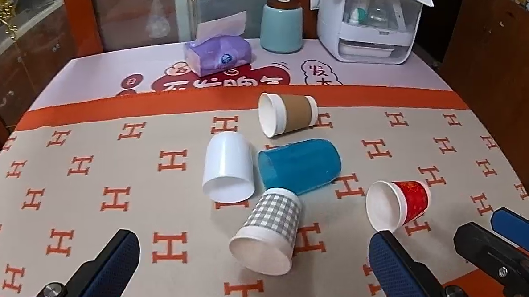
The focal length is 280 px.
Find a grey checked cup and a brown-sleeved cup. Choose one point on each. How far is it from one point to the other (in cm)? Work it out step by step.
Grey checked cup: at (268, 232), depth ≈ 26.7 cm
Brown-sleeved cup: at (287, 114), depth ≈ 41.8 cm
Difference in the image plane ≈ 14.5 cm
Depth difference = 41.8 - 26.7 = 15.1 cm
Total distance = √(difference in the image plane² + depth difference²) = √(14.5² + 15.1²) = 20.9 cm
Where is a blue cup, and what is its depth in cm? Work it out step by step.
Pixel: (299, 165)
Edge pixels: (294, 143), (306, 193)
Apparent span = √((306 - 294)² + (193 - 143)²) = 51 px
Physical span ≈ 6.9 cm
Distance from the camera = focal length × physical span / apparent span = 280 × 6.9 / 51 = 37.9 cm
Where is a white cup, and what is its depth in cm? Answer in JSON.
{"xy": [229, 166], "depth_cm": 33.9}
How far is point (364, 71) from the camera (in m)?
0.626
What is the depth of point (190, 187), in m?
0.385
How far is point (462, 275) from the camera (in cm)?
27.4
